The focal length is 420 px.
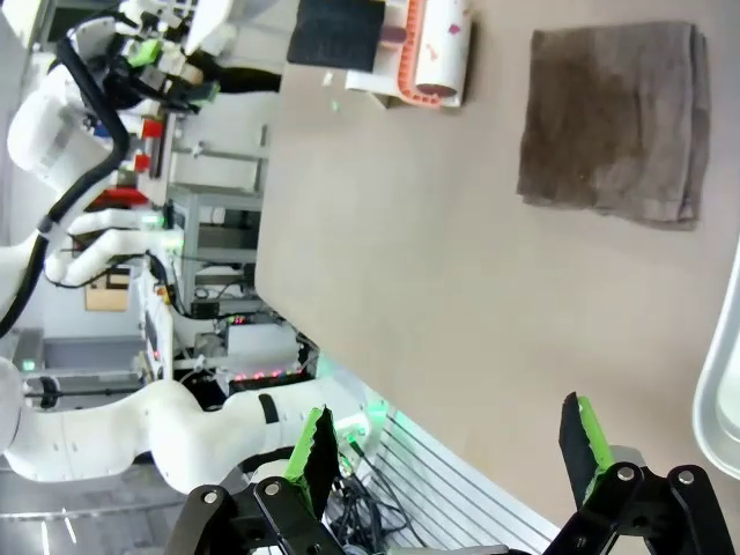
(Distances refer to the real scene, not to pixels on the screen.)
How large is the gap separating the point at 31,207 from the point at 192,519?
5.66 metres

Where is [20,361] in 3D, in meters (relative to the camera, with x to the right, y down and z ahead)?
(-4.347, 0.902, 4.010)

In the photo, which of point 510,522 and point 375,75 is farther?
point 510,522

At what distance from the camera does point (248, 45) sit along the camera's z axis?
2.61 meters

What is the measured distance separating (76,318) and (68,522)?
279.0cm

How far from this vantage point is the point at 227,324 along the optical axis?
2151mm

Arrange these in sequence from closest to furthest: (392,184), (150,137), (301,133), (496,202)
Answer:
(496,202)
(392,184)
(301,133)
(150,137)

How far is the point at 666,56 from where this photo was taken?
22.3cm

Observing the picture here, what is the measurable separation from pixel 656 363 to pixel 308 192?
53.5 centimetres

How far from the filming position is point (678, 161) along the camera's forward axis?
228mm

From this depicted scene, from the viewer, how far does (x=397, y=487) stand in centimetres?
69.0

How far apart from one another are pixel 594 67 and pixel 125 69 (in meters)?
0.42

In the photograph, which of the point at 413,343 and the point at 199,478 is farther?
the point at 199,478

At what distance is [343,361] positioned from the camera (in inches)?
22.65

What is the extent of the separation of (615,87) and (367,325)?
389 millimetres

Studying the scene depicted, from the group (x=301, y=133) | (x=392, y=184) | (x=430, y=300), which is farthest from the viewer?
(x=301, y=133)

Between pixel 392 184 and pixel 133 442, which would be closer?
pixel 392 184

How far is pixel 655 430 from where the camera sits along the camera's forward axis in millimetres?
251

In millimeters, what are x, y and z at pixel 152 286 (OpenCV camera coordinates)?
(-1260, -22, 2294)

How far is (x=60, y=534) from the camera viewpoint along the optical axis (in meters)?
2.47

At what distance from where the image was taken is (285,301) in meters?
0.71

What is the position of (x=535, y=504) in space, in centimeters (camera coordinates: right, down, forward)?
(15.8, 19.8, 33.2)

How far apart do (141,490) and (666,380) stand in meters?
4.26
